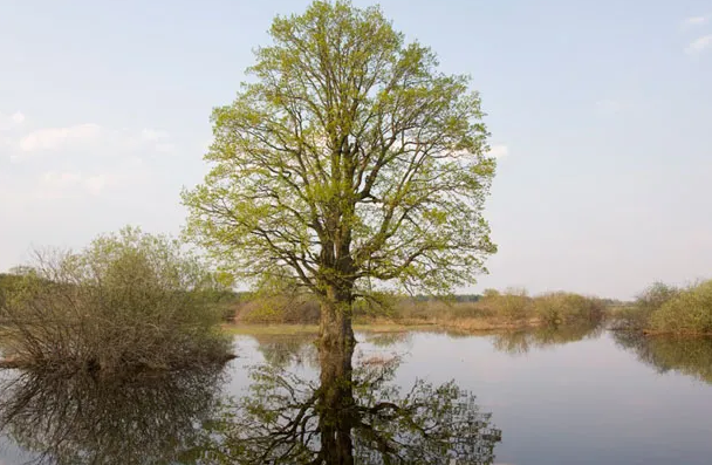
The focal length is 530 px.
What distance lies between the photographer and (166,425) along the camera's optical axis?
41.7 ft

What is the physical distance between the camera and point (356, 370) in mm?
21693

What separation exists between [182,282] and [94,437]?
12528mm

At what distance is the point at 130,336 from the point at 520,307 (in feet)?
169

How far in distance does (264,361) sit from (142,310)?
22.0ft

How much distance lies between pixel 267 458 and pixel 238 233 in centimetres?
1247

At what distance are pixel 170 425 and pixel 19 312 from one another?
11.1m

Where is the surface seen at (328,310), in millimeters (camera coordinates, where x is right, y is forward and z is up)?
(-1208, 23107, -3431)

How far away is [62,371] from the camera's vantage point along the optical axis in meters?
20.4

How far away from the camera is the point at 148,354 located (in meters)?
20.6

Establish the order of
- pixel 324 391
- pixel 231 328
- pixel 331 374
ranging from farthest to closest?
1. pixel 231 328
2. pixel 331 374
3. pixel 324 391

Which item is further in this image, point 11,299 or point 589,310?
point 589,310

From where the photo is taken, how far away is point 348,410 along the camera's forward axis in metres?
13.7

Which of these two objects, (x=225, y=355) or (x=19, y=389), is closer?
(x=19, y=389)

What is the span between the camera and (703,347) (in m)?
32.8

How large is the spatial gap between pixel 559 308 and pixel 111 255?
183 feet

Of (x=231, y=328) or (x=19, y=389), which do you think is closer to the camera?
(x=19, y=389)

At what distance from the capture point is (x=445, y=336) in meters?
43.8

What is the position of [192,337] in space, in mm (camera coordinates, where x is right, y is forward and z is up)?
(-7281, 23444, -4690)

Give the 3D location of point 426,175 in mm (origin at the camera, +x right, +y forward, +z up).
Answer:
(2958, 22009, 2403)

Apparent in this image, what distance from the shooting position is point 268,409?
46.6 feet

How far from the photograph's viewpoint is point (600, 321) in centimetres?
7095

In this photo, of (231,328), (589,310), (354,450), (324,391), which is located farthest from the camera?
(589,310)
